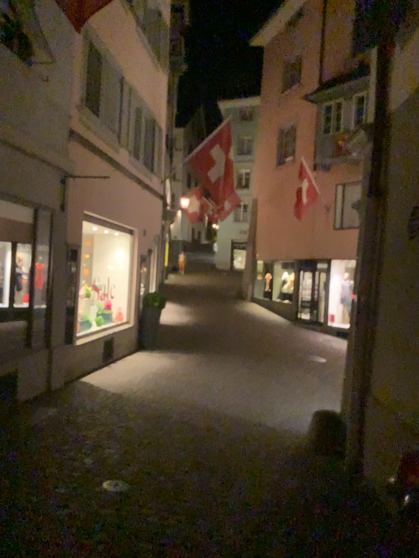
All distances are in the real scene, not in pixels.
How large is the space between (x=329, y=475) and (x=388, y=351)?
1.21m

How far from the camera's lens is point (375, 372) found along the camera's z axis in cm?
398

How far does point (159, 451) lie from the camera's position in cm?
443

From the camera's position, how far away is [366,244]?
442 centimetres

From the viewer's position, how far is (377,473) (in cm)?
355

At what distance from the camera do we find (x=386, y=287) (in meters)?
4.15

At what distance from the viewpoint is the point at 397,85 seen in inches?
164

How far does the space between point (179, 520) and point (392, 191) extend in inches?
129

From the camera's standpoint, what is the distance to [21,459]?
3.81 m

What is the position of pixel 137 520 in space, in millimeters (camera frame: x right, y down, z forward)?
(-473, 1651, 3039)

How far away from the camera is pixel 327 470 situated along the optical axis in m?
4.12

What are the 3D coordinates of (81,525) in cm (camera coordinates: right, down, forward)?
(-81, 160, 289)

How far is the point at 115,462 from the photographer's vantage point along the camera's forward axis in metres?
4.01

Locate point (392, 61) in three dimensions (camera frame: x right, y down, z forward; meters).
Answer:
(1.69, -1.94, 4.19)
